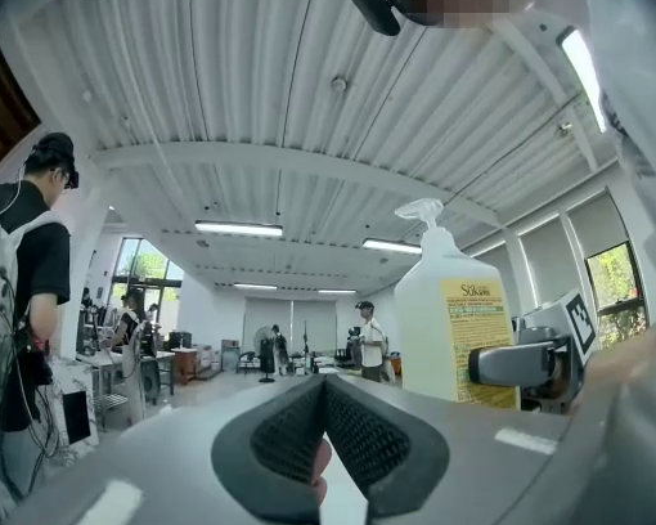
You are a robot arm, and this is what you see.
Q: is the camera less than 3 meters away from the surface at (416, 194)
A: Yes
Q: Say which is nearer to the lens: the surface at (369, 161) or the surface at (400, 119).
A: The surface at (400, 119), I think.
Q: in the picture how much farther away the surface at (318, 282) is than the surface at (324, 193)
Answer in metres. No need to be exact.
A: 2.9 meters behind.
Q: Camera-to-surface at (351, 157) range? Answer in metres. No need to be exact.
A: Close to 1.9 meters.
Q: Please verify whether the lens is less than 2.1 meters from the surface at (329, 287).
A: No
